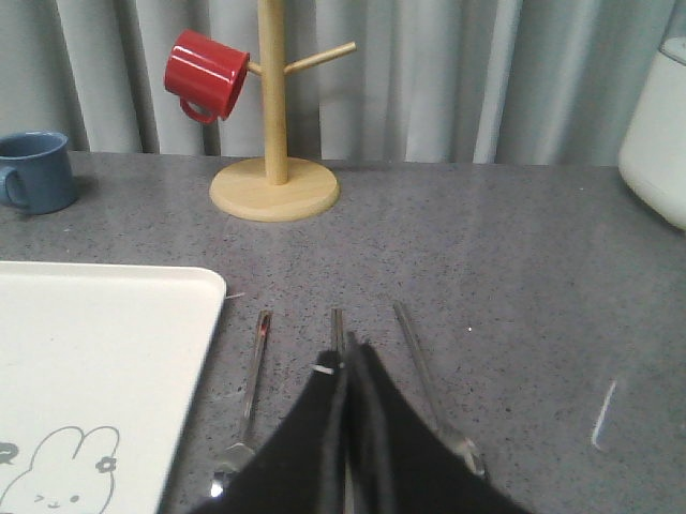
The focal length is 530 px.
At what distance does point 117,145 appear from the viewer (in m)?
0.697

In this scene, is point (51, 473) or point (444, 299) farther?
point (444, 299)

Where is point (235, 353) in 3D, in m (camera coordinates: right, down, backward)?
(-0.078, 0.081, -0.393)

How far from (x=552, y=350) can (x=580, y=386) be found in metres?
0.035

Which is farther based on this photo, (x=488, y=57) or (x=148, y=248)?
(x=488, y=57)

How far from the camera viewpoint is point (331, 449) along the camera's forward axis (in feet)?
0.249

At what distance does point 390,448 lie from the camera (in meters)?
0.076

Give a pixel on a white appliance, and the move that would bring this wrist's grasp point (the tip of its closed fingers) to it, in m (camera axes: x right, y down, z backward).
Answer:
(659, 119), offset (0.328, -0.161, -0.434)

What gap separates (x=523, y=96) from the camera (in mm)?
676

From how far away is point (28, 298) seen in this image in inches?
17.13

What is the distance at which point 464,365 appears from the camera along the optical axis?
391mm

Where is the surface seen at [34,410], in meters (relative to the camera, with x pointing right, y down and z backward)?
(-0.197, 0.107, -0.344)

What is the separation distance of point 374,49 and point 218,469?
1.645 feet

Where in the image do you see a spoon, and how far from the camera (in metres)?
(428,379), 0.373 metres

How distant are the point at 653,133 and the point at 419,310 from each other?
335 millimetres

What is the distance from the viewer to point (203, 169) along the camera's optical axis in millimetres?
658

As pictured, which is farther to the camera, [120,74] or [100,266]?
[120,74]

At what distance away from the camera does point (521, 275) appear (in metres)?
0.488

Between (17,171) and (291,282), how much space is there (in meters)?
0.296
